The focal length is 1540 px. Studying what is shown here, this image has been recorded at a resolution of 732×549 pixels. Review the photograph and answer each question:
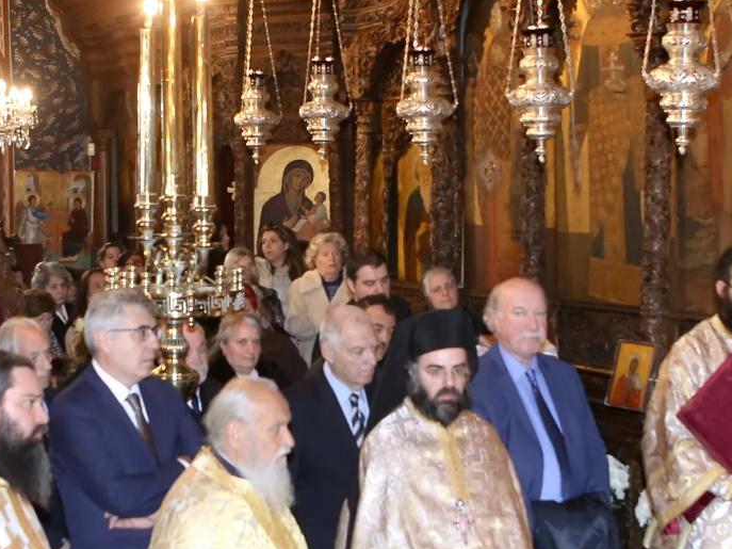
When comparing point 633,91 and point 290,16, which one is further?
point 290,16

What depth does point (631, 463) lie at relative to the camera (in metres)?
7.46

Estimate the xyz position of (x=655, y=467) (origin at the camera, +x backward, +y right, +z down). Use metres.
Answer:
(-5.27, 1.00, 0.67)

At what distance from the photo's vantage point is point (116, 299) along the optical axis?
4.50 meters

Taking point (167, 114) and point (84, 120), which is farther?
point (84, 120)

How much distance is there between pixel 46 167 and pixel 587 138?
43.4 ft

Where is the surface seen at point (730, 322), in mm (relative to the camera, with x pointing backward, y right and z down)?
(-5110, 1214, 161)

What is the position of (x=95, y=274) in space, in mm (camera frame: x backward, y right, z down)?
(-8498, -1495, 2)

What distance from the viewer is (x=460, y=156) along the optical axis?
10.7 metres

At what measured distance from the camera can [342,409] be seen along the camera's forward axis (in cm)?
521

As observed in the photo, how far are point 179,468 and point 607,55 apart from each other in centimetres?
534

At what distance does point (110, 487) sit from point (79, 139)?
17649 mm

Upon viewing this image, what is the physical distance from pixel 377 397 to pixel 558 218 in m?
4.95

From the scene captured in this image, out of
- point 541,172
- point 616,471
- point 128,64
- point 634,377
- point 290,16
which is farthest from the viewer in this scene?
point 128,64

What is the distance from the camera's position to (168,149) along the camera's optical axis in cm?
471

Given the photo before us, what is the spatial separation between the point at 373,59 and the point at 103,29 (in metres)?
9.73

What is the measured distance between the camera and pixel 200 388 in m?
6.45

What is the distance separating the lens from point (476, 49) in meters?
10.4

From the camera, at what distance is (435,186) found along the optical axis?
10.6 metres

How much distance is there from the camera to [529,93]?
7.64m

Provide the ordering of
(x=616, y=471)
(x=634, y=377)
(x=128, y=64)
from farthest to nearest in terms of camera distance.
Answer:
(x=128, y=64)
(x=634, y=377)
(x=616, y=471)

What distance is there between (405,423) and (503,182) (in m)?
6.10

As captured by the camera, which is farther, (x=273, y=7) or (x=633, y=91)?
(x=273, y=7)
